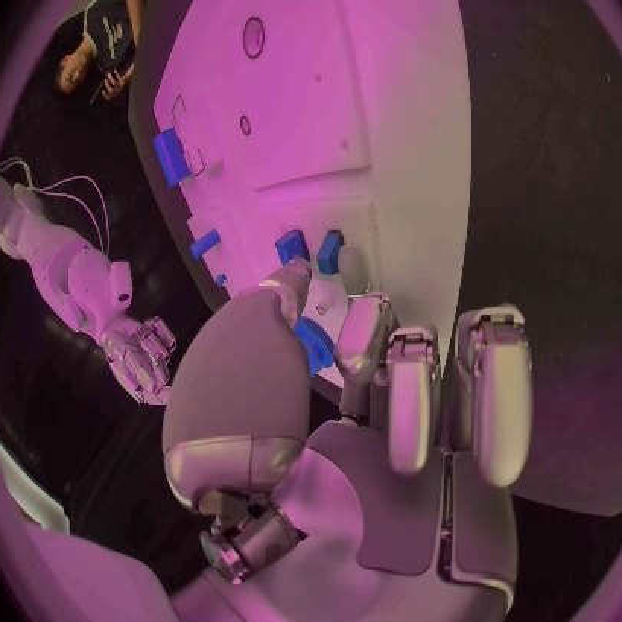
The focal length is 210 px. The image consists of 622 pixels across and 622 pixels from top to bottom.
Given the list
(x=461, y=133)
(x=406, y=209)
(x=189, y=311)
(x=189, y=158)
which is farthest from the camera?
(x=189, y=311)

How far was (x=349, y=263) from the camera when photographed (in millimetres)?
118

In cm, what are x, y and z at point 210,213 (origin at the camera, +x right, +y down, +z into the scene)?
(-12.8, -9.6, 23.4)

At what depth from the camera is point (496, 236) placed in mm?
72

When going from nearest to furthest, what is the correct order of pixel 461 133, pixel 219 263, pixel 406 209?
pixel 461 133 → pixel 406 209 → pixel 219 263

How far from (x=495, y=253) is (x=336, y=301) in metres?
0.122

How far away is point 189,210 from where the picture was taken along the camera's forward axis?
333mm

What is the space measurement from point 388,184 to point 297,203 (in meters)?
0.066

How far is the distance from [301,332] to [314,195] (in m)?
0.125

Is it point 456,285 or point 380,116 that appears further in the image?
point 456,285

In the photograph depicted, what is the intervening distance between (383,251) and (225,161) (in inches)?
6.36

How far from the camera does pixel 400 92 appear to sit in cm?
6.4

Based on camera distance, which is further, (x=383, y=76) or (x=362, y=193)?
(x=362, y=193)

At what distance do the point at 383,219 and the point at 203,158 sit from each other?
170 mm

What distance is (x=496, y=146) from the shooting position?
0.053 m

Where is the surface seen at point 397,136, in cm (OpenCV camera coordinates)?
(3.9, -6.5, 7.7)

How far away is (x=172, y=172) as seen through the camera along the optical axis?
0.701 feet

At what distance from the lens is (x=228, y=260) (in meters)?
0.266

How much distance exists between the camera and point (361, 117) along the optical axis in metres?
0.081

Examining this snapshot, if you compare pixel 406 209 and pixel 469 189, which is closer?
pixel 469 189

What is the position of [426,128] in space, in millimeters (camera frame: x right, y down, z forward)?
(49, -64, 67)

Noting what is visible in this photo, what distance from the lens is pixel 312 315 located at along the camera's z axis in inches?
8.51

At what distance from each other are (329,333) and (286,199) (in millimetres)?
118
